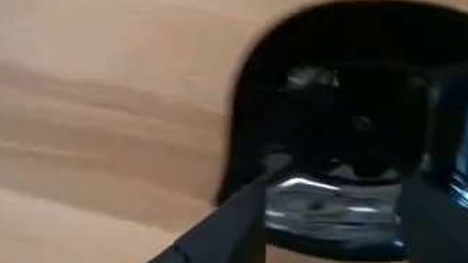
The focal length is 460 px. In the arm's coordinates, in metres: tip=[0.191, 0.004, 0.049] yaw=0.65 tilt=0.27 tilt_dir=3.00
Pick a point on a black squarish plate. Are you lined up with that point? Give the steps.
Black squarish plate: at (381, 109)
Spot straight below the gripper: (356, 152)
Offset right in the image: about 0.009 m
Offset up in the image: about 0.015 m
Image right, in the arm's axes = (cos(yaw), sin(yaw)) = (cos(0.65), sin(0.65)) = (0.796, 0.605)
Image up, in the arm's axes = (-sin(yaw), cos(yaw)) = (-0.605, 0.796)
Move = offset right * image right + offset up * image up = 0.009 * (0.796, 0.605) + 0.015 * (-0.605, 0.796) = (-0.002, 0.017) m
Goal = tip + move = (0.191, 0.004) + (-0.002, 0.017) = (0.189, 0.021) m
Distance to move = sqrt((-0.002)^2 + 0.017^2) = 0.017 m
Lined up (within 0.02 m)? 0.017 < 0.02, so yes
